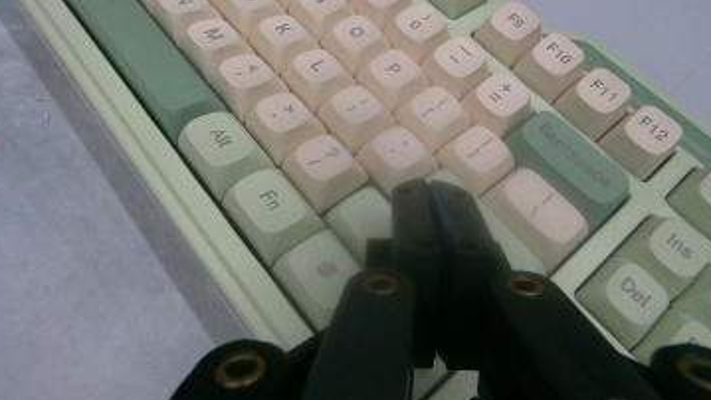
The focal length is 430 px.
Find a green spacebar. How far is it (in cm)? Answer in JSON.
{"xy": [177, 98], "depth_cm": 12.0}
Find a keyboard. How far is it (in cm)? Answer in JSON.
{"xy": [292, 88], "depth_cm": 13.2}
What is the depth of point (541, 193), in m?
0.118
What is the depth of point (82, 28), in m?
0.136
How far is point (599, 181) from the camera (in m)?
0.121
